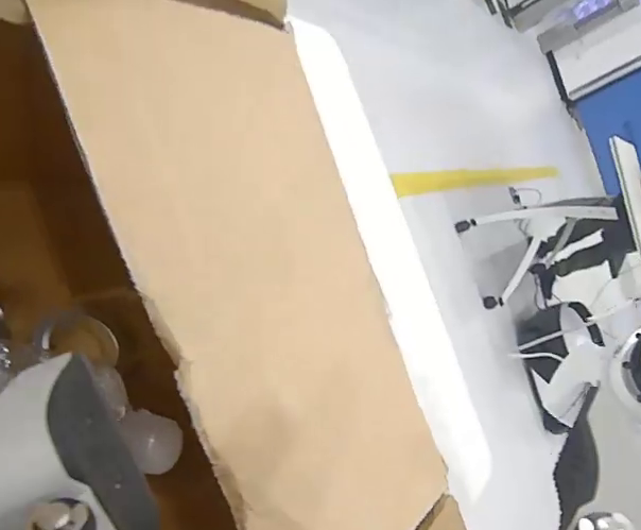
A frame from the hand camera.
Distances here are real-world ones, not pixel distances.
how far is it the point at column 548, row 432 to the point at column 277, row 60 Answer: 283.8 cm
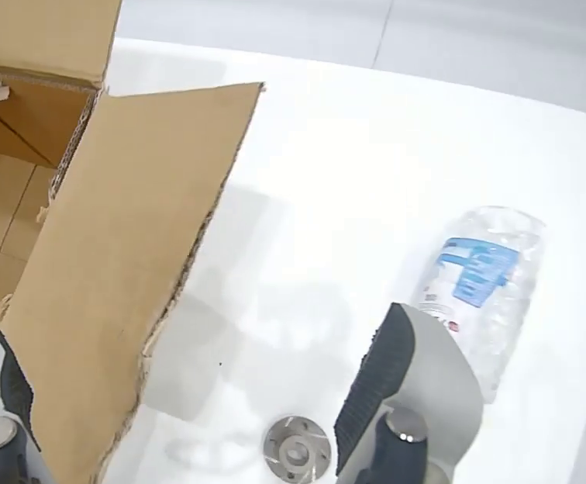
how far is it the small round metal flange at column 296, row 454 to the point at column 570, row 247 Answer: 29.2 cm
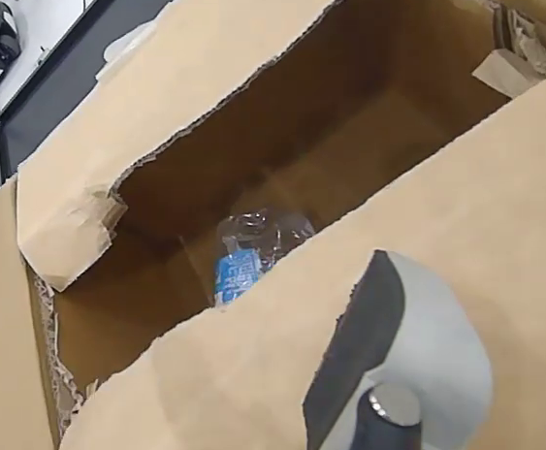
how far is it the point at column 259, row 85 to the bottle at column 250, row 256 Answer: 11.9 cm
